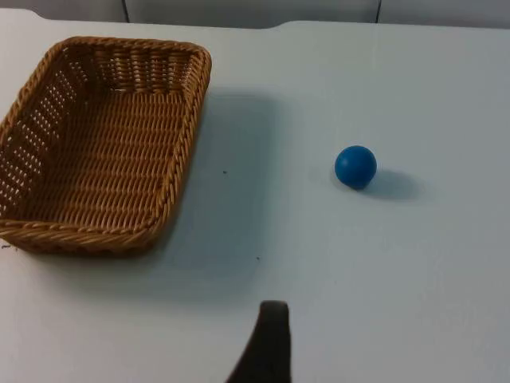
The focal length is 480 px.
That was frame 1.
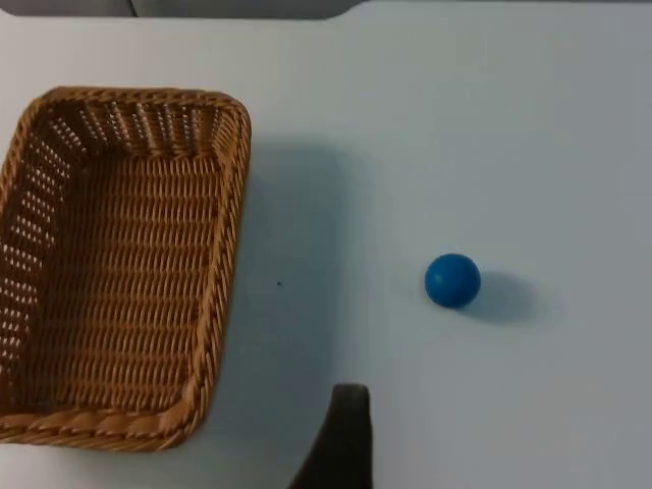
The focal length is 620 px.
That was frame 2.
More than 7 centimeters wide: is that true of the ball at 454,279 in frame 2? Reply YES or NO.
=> NO.
